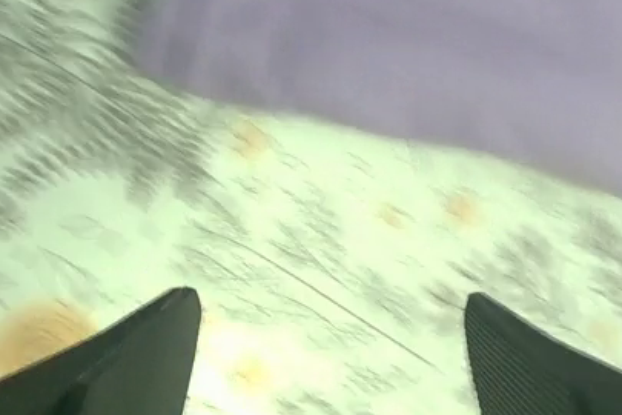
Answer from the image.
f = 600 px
From fingertips to the purple cloth located at (502, 5), what's the distance in centimetres?
19.5

